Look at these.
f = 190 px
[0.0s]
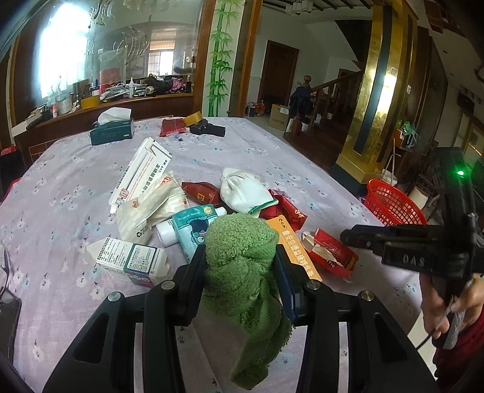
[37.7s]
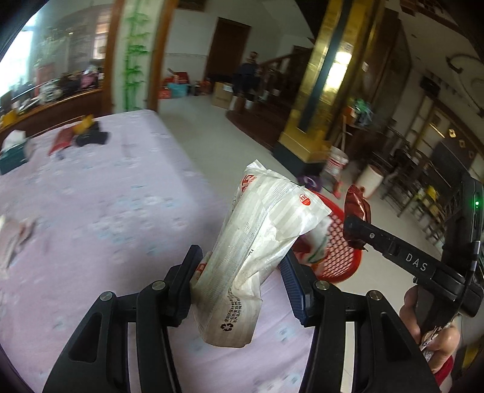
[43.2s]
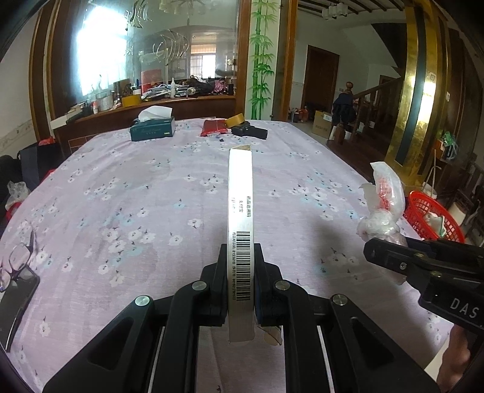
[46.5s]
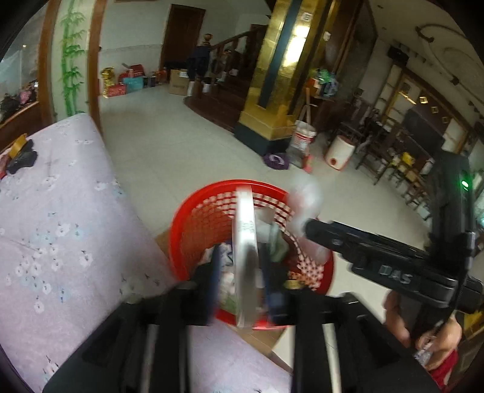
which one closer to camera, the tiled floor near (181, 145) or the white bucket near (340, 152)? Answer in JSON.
{"result": "tiled floor"}
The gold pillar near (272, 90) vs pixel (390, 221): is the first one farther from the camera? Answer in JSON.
{"result": false}
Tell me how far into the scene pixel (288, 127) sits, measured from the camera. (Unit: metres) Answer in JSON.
{"result_m": 1.87}
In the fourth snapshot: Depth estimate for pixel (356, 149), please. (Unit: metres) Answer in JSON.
{"result_m": 2.94}
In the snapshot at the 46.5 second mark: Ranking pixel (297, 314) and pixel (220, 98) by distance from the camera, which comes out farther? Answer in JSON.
{"result": "pixel (220, 98)"}
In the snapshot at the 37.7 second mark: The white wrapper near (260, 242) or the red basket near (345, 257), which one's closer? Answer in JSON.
{"result": "white wrapper"}
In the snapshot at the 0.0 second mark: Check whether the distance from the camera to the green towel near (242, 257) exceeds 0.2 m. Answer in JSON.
{"result": false}
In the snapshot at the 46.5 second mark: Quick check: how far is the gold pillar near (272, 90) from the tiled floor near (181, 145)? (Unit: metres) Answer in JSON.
{"result_m": 1.04}
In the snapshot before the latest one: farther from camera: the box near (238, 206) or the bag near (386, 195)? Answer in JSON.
{"result": "bag"}
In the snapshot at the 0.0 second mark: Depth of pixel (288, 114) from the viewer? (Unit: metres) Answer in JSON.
{"result_m": 2.94}
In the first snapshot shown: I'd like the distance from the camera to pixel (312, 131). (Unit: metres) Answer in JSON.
{"result_m": 2.92}
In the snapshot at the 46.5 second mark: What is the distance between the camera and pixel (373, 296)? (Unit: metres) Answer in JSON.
{"result_m": 1.00}
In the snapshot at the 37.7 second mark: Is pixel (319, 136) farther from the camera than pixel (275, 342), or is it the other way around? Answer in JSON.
{"result": "pixel (319, 136)"}
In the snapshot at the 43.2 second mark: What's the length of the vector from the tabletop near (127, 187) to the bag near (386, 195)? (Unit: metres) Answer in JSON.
{"result_m": 0.39}
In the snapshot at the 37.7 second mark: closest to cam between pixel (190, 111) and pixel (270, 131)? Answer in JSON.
{"result": "pixel (270, 131)"}
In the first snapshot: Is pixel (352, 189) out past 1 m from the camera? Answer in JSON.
{"result": true}
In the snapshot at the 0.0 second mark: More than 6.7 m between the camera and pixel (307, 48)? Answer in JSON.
{"result": false}
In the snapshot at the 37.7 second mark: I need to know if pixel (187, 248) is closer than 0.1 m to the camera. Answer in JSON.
{"result": false}
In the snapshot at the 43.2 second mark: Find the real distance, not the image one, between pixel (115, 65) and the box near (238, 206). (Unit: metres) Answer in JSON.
{"result_m": 1.31}
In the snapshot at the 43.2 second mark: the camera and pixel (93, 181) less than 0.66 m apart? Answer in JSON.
{"result": true}
